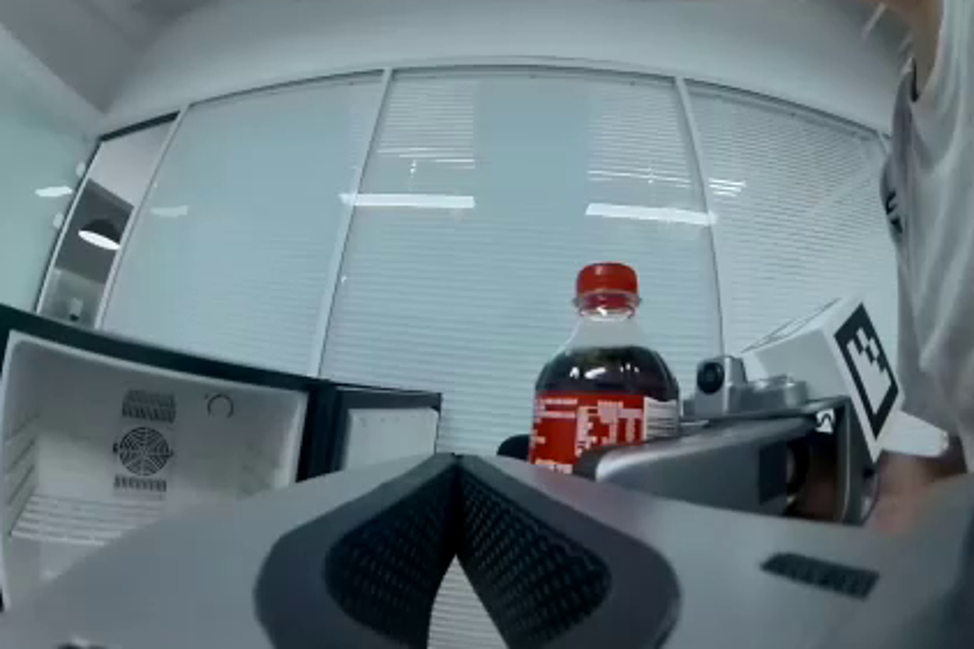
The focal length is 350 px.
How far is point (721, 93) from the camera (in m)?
1.008
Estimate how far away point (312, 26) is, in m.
1.382
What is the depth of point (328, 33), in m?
1.340
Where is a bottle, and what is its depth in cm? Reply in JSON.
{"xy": [605, 391], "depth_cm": 11.0}
